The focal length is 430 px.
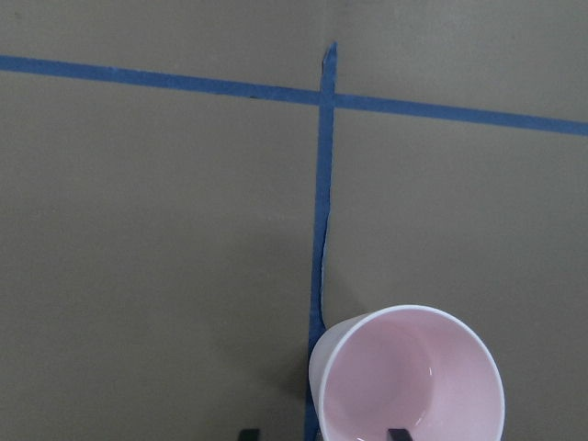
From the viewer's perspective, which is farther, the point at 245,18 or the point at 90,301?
the point at 245,18

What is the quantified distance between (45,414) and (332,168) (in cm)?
21.3

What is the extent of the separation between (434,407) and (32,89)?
30.0 centimetres

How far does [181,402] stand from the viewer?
23.6cm

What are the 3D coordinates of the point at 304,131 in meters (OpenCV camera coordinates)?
(0.006, -0.058, 0.272)

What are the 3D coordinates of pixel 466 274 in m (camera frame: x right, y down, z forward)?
(0.108, 0.032, 0.269)

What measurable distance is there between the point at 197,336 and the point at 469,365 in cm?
14.9

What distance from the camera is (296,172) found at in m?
0.27

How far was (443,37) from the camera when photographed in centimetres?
29.7

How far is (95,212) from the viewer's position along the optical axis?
0.814ft

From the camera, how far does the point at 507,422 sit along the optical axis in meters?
0.26

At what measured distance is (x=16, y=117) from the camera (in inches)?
9.91

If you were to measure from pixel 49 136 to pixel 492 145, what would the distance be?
281 mm

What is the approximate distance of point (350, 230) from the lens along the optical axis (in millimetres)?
265

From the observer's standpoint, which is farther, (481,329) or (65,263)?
(481,329)

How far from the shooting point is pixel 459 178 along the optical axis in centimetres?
28.0

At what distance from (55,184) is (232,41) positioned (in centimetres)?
14.0

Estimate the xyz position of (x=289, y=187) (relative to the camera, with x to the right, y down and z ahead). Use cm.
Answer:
(-0.3, -2.2, 26.5)

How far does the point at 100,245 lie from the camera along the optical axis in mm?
246

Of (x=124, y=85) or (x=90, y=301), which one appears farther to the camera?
(x=124, y=85)

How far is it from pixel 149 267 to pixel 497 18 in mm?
292
